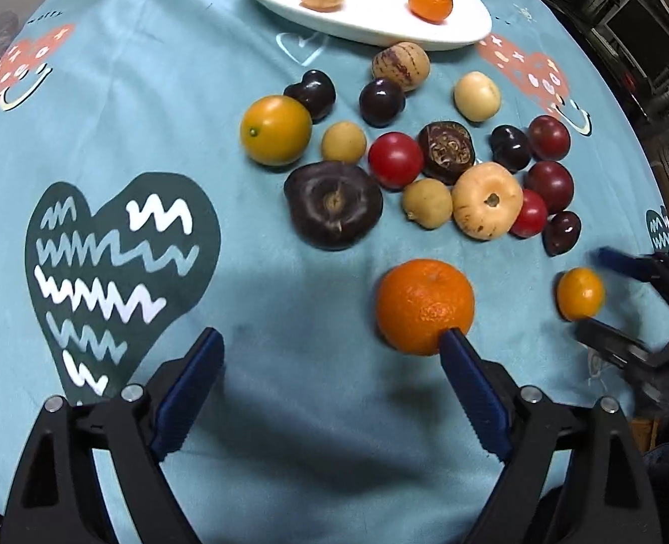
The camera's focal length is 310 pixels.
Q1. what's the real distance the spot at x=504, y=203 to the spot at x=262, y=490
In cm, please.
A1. As the crow flies, the spot at x=504, y=203 to the spot at x=262, y=490 is 20.0 cm.

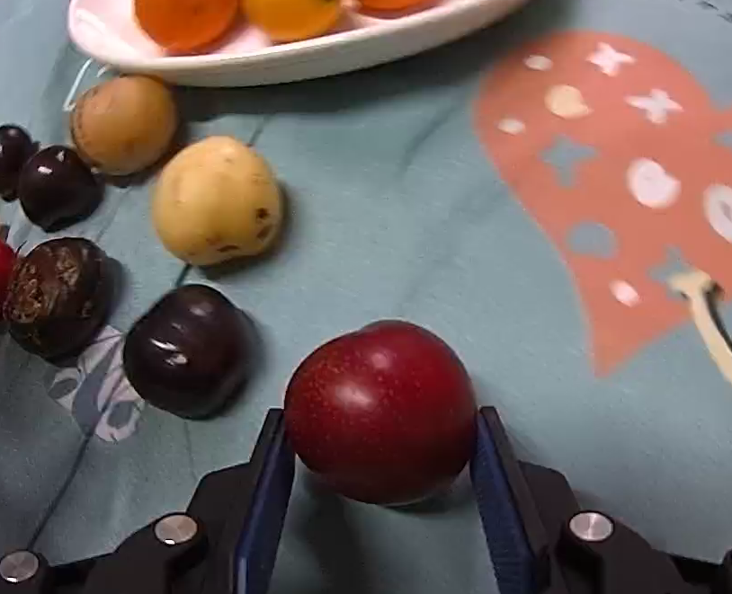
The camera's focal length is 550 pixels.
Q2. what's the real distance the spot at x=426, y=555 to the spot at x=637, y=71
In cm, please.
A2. As the crow flies, the spot at x=426, y=555 to the spot at x=637, y=71 is 18.0 cm.

